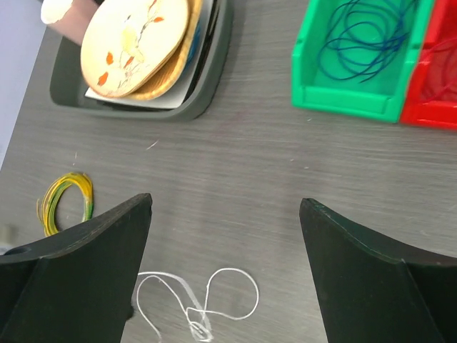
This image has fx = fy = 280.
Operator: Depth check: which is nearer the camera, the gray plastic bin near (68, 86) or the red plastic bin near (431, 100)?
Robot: The red plastic bin, by the look of it.
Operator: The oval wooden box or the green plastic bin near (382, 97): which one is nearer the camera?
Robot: The green plastic bin sits closer.
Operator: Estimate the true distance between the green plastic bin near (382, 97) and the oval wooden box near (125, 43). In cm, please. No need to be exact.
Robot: The distance is about 37 cm.
